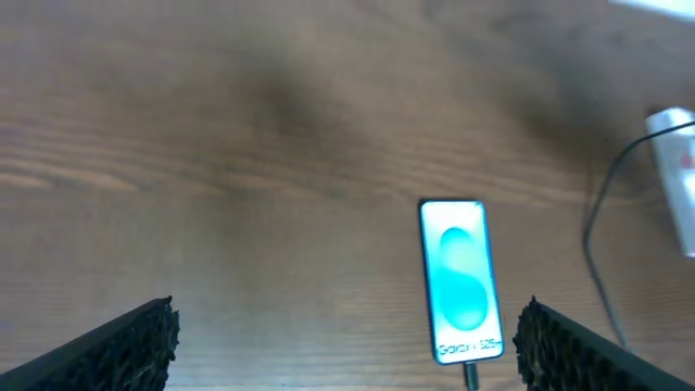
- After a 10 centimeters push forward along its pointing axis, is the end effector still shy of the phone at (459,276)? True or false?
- True.
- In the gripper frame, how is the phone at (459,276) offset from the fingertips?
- Right by 110 millimeters, down by 155 millimeters and forward by 211 millimeters.
